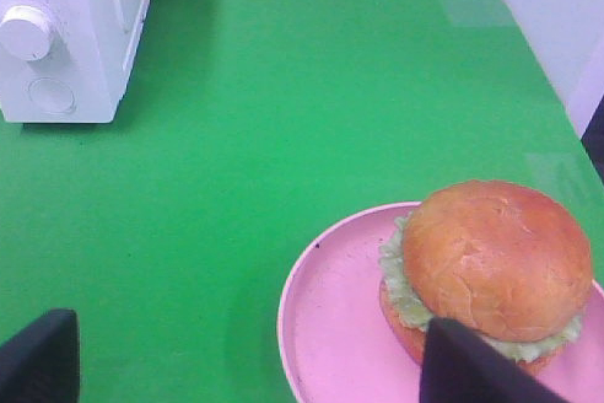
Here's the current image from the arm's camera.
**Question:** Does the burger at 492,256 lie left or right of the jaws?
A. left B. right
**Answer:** B

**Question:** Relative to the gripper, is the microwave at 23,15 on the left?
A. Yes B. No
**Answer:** A

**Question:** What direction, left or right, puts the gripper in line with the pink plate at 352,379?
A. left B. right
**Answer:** B

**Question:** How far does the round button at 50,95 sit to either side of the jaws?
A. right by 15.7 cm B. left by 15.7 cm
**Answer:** B

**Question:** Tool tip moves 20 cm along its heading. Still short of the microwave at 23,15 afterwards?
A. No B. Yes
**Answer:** B

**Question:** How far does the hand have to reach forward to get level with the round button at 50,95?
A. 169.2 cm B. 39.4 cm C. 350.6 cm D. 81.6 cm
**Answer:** B

